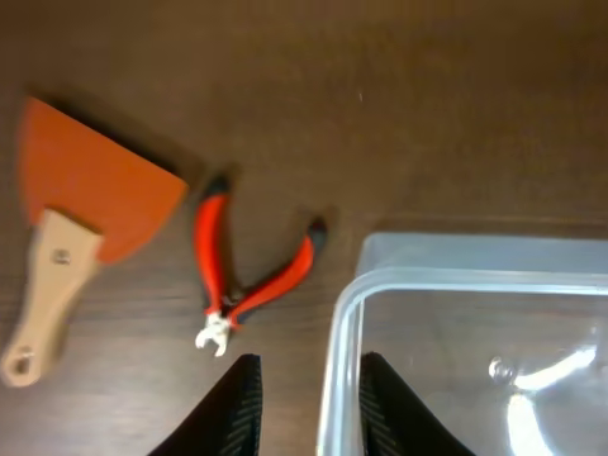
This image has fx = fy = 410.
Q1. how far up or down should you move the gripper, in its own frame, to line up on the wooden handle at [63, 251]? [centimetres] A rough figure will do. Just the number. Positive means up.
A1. -5

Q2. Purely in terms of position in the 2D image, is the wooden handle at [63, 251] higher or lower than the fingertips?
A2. higher

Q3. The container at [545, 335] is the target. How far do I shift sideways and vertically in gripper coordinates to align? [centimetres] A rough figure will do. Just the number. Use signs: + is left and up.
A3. -14, -9

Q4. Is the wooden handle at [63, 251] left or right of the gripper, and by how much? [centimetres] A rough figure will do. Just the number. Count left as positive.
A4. +15

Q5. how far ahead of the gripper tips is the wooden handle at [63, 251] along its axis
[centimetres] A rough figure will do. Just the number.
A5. 15

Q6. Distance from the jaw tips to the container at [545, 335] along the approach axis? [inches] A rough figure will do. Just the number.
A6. 5

